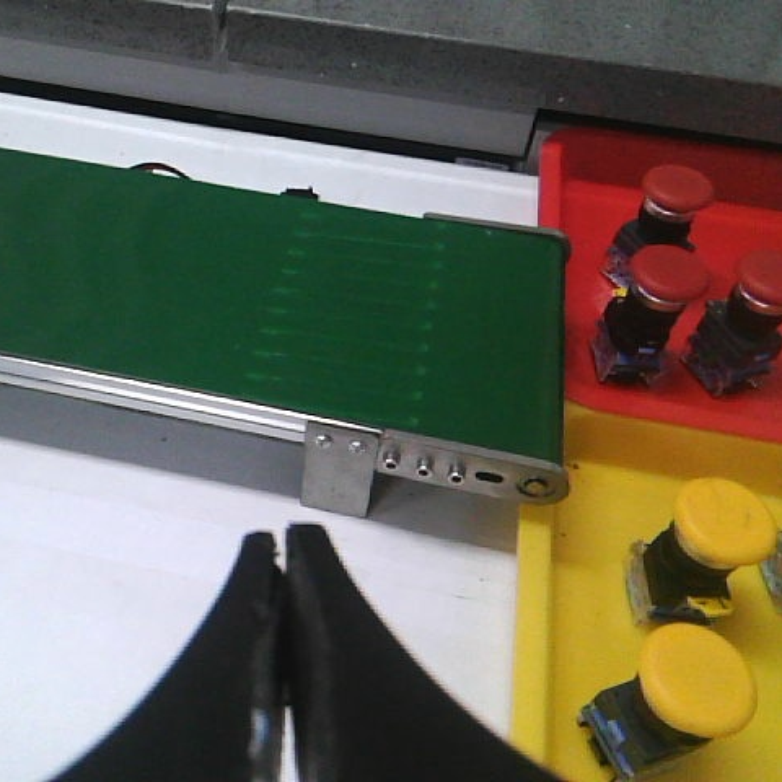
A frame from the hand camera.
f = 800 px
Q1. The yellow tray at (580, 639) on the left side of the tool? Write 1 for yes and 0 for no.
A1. 0

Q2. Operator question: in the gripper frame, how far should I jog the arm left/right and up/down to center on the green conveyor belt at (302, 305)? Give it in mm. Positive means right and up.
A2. [8, -37]

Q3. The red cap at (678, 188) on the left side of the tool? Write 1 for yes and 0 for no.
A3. 0

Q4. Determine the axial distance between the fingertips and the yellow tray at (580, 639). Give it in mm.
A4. 197

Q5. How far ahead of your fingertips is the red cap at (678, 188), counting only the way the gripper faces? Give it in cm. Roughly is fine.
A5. 36

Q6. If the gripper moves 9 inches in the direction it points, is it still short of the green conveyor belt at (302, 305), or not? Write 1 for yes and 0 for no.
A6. 1

